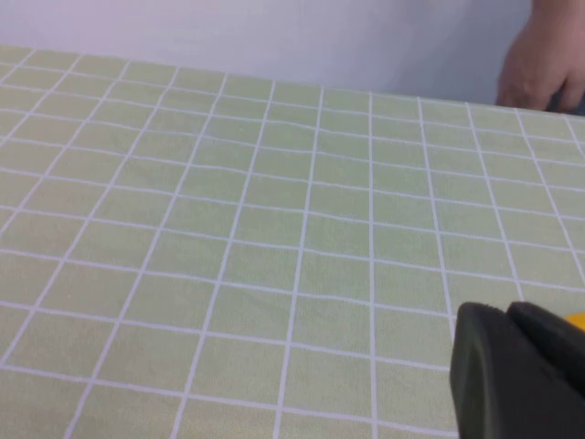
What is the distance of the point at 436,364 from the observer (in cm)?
32.0

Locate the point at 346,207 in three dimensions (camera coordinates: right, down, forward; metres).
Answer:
(0.044, -0.019, 0.425)

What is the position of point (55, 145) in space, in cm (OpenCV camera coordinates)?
(-19.2, -7.1, 45.9)

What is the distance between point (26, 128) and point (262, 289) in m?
0.269

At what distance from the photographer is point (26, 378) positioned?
296 mm

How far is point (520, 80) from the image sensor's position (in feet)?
1.887

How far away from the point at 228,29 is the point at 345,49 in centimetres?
13.6

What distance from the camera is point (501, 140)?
516mm

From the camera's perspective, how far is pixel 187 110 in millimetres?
519

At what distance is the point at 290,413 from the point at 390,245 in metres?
0.153

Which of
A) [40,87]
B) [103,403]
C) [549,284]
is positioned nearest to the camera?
[103,403]

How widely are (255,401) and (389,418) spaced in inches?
2.80

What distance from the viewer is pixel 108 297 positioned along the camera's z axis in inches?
13.43

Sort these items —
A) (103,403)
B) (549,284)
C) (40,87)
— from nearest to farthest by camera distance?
(103,403)
(549,284)
(40,87)

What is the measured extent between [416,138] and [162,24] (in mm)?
321

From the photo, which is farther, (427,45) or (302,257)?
(427,45)

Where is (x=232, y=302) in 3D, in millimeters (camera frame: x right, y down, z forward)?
(-35, 44, 345)

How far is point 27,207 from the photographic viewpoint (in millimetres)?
399

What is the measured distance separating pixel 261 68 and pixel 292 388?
17.86 inches

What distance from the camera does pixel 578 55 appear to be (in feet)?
1.780

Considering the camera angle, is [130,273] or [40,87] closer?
[130,273]

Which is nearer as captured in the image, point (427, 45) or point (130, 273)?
point (130, 273)

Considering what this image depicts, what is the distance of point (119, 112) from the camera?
1.664 feet
